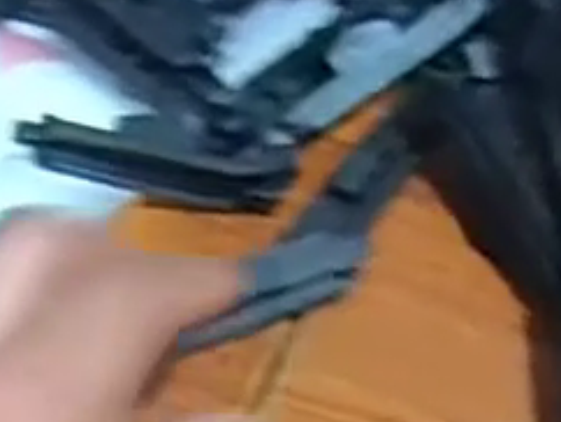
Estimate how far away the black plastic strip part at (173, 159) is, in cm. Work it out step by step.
Edge pixels: (14, 134), (291, 184)
Real size ≈ 7.6 cm
Size in pixels = √((291 − 14)² + (184 − 134)²) = 281 px
Focal length ≈ 1510 px
Distance from the camera = focal length × real size / size in pixels = 1510 × 7.6 / 281 = 40.8 cm
